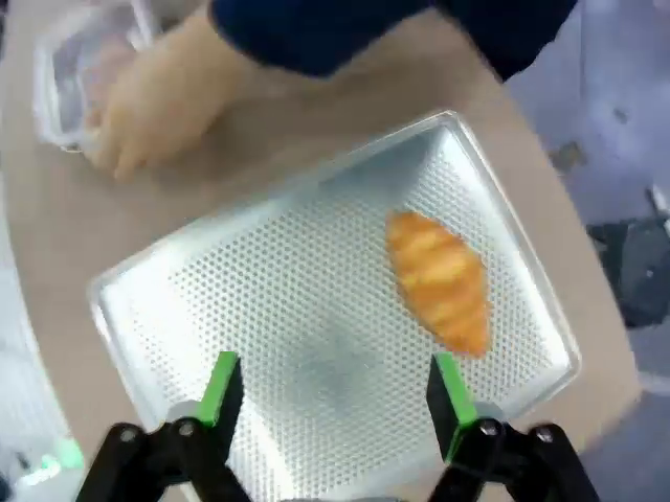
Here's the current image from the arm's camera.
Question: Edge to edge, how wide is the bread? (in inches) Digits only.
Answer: 2.9

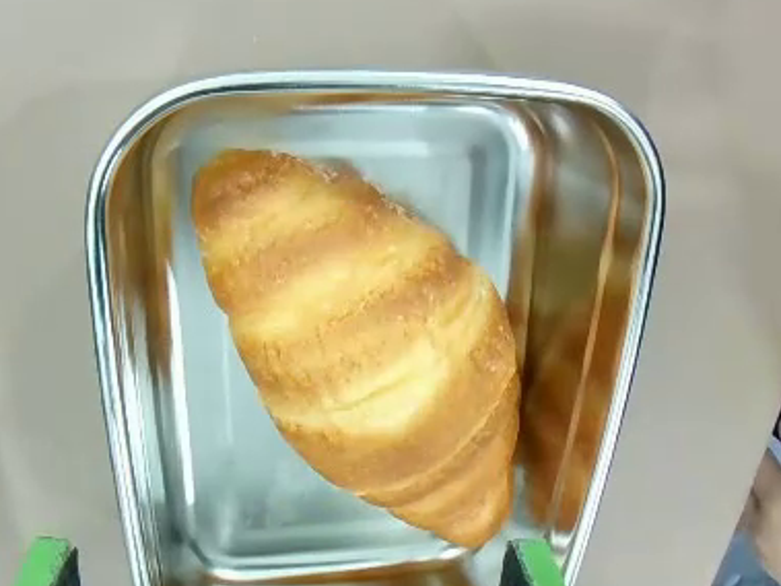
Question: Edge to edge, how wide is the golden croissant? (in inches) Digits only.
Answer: 2.5

